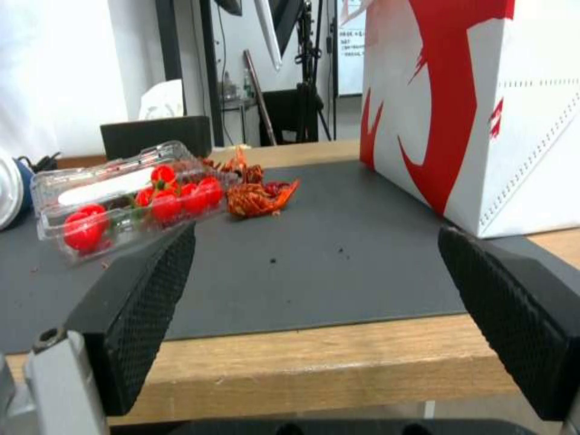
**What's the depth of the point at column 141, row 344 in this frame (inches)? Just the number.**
3.2

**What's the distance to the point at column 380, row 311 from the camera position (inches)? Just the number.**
7.6

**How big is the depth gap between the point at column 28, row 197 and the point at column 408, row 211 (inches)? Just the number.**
3.5

